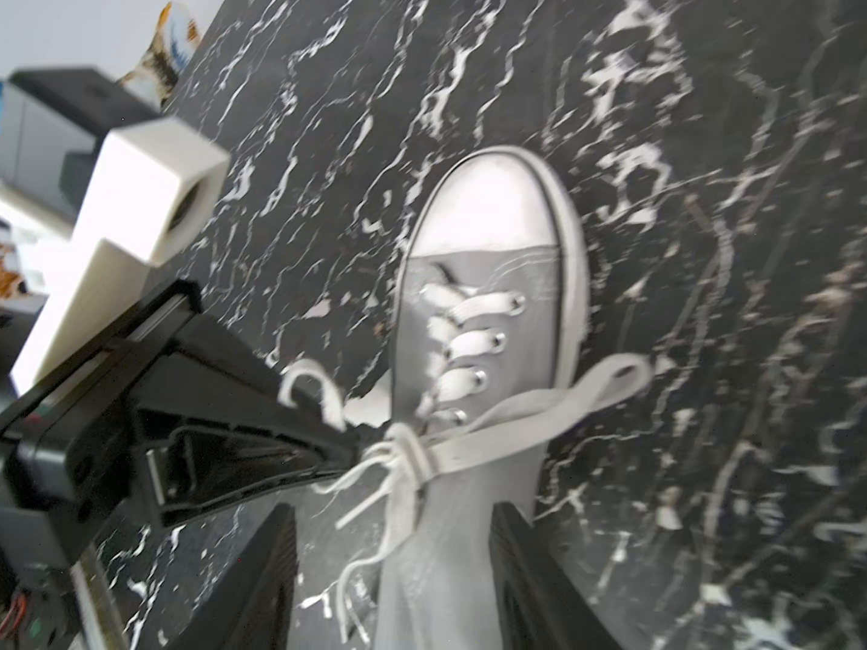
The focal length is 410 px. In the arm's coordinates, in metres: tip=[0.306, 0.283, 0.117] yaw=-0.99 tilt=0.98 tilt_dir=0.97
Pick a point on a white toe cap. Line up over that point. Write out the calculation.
White toe cap: pixel (486, 211)
Spot straight below the gripper: (491, 514)
Gap right in the image ~ 0.008 m
Gap up in the image ~ 0.112 m
Image right, in the arm's axes = (cos(yaw), sin(yaw)) = (cos(-0.99), sin(-0.99)) = (0.549, -0.836)
Image up, in the arm's axes = (-sin(yaw), cos(yaw)) = (0.836, 0.549)
Move = gap right * image right + gap up * image up = 0.008 * (0.549, -0.836) + 0.112 * (0.836, 0.549) = (0.098, 0.055) m
New position = tip + move = (0.306, 0.283) + (0.098, 0.055) = (0.404, 0.338) m
Length of the move = sqrt(0.098**2 + 0.055**2) = 0.112 m
Lined up to begin with (within 0.02 m)? 0.112 >= 0.02, so no
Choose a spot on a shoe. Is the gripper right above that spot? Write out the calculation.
Shoe: pixel (494, 274)
Spot straight below the gripper: (491, 514)
Gap right in the image ~ 0.010 m
Gap up in the image ~ 0.082 m
Image right, in the arm's axes = (cos(yaw), sin(yaw)) = (cos(-0.99), sin(-0.99)) = (0.549, -0.836)
Image up, in the arm's axes = (-sin(yaw), cos(yaw)) = (0.836, 0.549)
Move = gap right * image right + gap up * image up = 0.010 * (0.549, -0.836) + 0.082 * (0.836, 0.549) = (0.074, 0.037) m
New position = tip + move = (0.306, 0.283) + (0.074, 0.037) = (0.380, 0.320) m
Length of the move = sqrt(0.074**2 + 0.037**2) = 0.083 m
Lined up (within 0.02 m)? 0.083 >= 0.02, so no
